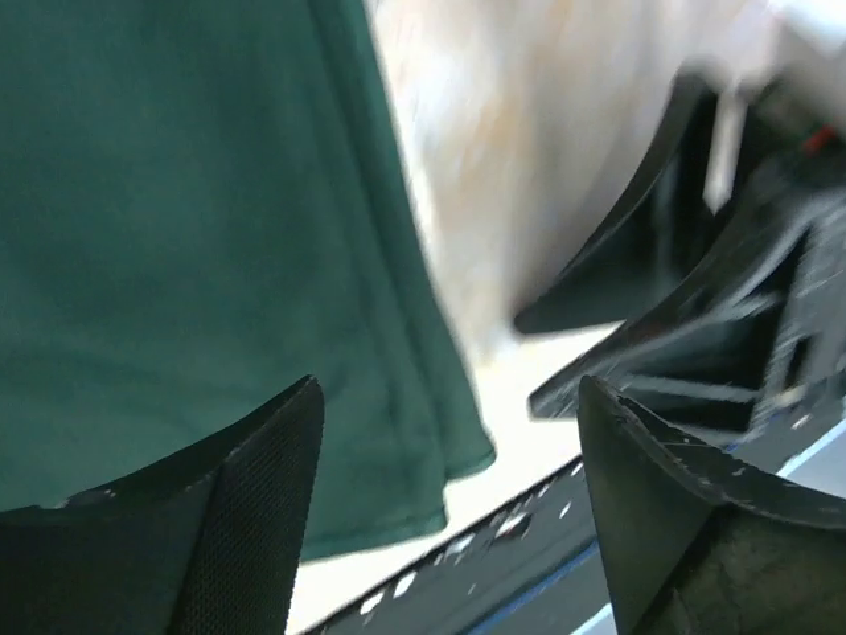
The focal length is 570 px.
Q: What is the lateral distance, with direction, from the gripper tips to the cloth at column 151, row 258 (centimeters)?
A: left by 9.2 cm
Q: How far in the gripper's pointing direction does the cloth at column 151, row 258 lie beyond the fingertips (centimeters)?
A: approximately 4.5 cm
